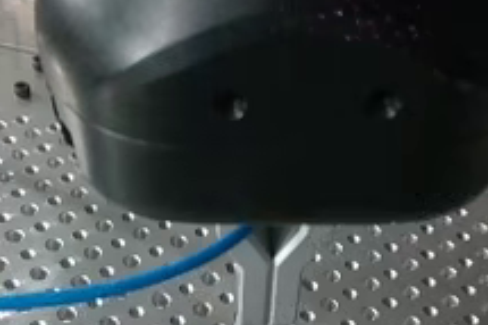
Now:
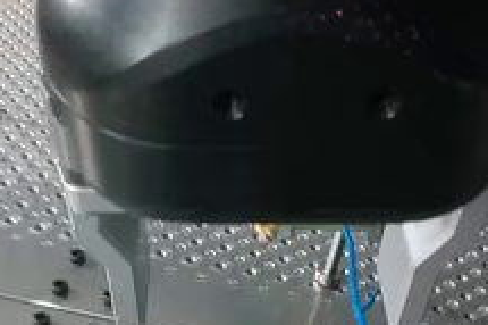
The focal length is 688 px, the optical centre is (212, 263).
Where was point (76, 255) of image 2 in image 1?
hidden
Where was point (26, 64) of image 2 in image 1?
out of view
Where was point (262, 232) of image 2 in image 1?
hidden
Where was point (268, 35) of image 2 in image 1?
on the gripper
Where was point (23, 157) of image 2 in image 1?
out of view
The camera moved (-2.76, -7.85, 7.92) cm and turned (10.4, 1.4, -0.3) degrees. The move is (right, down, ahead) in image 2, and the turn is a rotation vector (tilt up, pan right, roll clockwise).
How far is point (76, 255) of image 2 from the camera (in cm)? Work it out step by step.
Match in image 1: hidden, so can't triangulate
Depth: about 42.8 cm
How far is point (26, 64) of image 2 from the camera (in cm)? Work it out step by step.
Match in image 1: out of view, so can't triangulate
Depth: about 63.8 cm
